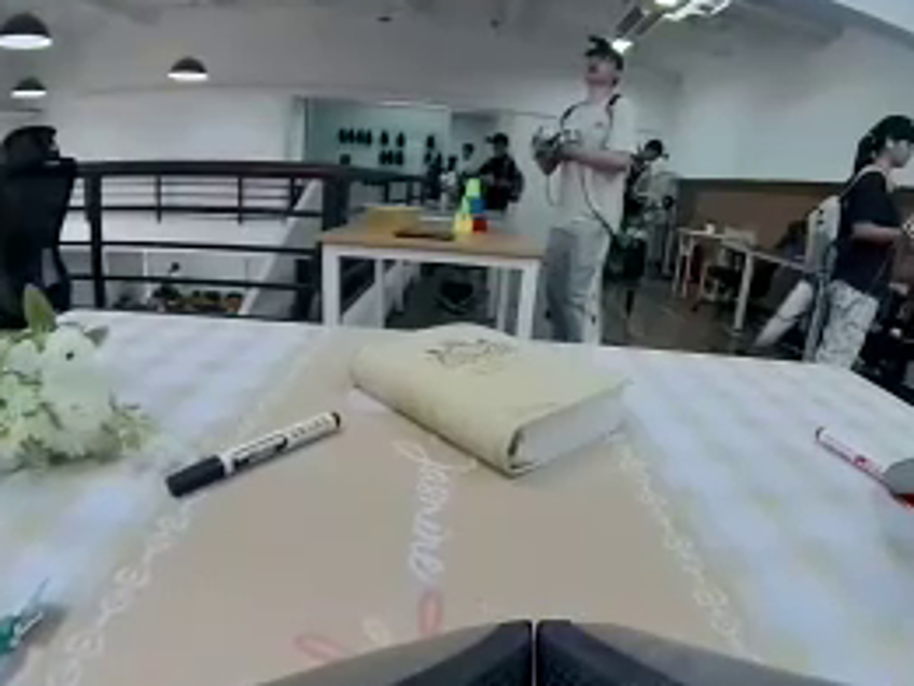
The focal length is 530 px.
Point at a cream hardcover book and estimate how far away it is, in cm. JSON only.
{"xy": [516, 404], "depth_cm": 40.2}
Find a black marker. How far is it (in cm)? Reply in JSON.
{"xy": [253, 453], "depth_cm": 35.5}
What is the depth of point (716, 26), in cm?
439.2
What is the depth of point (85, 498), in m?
0.287
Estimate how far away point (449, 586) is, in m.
0.271
